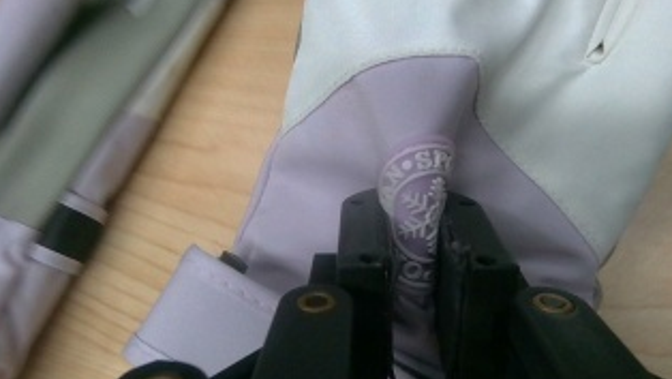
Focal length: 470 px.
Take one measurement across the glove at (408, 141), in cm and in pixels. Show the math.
True size: about 8.4 cm
Edge pixels: (289, 86), (617, 238)
Size in the image = sqrt((617 - 289)^2 + (238 - 86)^2) = 362 px
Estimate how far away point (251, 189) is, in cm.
17.5
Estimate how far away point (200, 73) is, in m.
0.205
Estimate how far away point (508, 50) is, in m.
0.099
